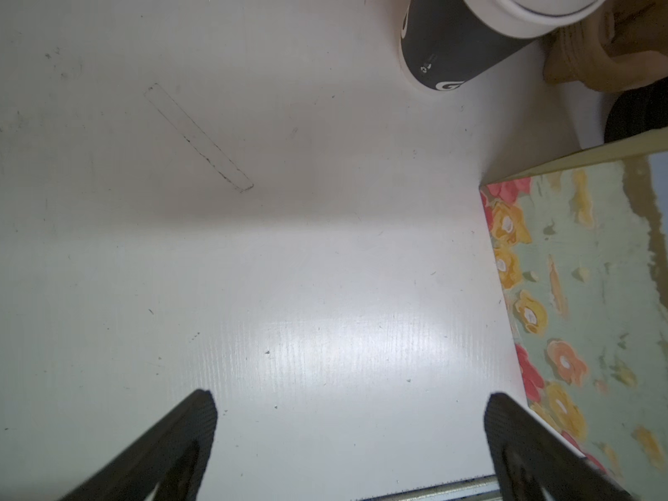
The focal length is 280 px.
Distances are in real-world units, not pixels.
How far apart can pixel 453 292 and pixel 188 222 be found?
8.56 inches

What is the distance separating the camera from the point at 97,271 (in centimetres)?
20.5

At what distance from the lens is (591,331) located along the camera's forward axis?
16.4cm

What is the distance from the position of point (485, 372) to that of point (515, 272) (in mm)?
93

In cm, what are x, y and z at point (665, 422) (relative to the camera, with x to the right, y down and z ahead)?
(17.3, 8.4, 13.5)

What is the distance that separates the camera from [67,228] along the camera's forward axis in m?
0.201

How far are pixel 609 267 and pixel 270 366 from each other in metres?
0.230

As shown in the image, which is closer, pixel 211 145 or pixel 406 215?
pixel 211 145

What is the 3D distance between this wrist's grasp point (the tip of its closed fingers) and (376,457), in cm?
19.4

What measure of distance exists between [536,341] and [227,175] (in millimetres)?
272

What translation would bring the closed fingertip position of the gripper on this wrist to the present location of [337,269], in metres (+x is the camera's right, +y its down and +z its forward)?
(-0.002, -0.036, 0.129)

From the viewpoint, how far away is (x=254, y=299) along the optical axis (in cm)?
21.9

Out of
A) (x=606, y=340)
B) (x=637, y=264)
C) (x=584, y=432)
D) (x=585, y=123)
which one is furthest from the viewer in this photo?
(x=585, y=123)

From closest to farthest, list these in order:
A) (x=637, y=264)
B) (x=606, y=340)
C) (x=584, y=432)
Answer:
(x=637, y=264) < (x=606, y=340) < (x=584, y=432)

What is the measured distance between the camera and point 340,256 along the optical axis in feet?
0.734

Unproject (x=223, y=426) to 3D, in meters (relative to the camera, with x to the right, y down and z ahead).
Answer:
(-0.086, 0.129, 0.226)

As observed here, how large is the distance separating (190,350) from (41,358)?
9.6 cm

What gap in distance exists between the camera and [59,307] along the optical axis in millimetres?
205

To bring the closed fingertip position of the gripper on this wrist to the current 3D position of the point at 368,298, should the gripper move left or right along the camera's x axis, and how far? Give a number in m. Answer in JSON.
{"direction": "right", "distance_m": 0.024}

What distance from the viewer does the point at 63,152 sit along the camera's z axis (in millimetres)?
196

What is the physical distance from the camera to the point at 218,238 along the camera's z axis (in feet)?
0.696

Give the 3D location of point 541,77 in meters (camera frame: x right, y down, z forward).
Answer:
(0.179, -0.139, 0.229)

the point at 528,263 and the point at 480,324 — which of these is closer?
the point at 528,263

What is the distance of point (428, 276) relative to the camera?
23.4cm

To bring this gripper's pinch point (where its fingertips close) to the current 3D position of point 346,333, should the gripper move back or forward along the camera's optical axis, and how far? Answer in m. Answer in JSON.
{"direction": "forward", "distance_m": 0.135}

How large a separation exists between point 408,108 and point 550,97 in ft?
0.428

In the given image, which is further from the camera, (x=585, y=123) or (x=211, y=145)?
(x=585, y=123)
